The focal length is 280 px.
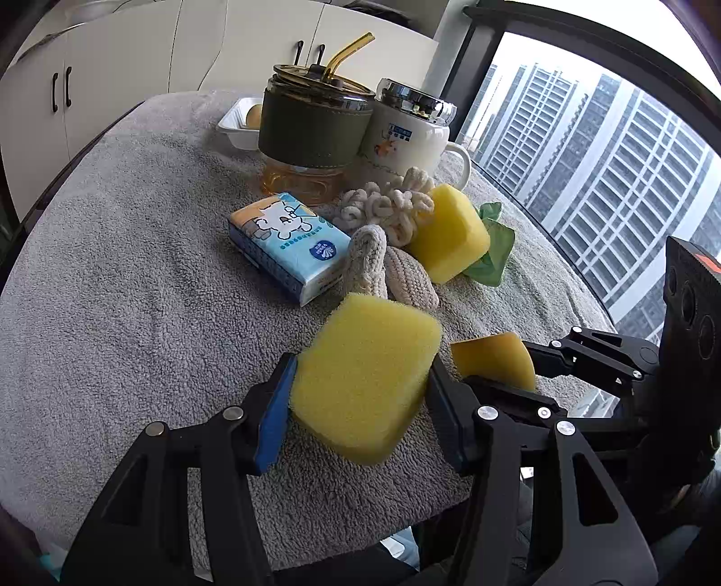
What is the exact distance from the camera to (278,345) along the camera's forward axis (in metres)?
0.141

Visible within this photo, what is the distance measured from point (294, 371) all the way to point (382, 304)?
0.049 metres

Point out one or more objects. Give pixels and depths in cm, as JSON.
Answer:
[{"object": "tissue pack", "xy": [288, 244], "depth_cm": 15.4}, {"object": "yellow sponge", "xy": [364, 379], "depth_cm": 10.1}]

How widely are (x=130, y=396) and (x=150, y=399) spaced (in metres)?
0.012

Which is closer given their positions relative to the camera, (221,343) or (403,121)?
(221,343)

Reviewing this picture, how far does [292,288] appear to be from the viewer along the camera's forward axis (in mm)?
151

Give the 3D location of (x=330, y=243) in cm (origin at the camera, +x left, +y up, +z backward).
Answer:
(1.6, 2.6, -16.5)

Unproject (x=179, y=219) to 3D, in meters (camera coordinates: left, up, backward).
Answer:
(0.136, 0.052, -0.176)

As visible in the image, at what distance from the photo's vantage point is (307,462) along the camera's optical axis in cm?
10.6

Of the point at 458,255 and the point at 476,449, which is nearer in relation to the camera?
the point at 476,449

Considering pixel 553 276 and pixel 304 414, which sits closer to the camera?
pixel 304 414

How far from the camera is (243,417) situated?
0.073 meters

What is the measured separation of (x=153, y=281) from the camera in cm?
13.9

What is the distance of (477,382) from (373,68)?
2.852 feet

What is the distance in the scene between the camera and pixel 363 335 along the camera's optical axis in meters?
0.116

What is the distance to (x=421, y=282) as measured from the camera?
0.174m

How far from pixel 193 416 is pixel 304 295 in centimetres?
8.7

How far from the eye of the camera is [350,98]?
16.2 centimetres
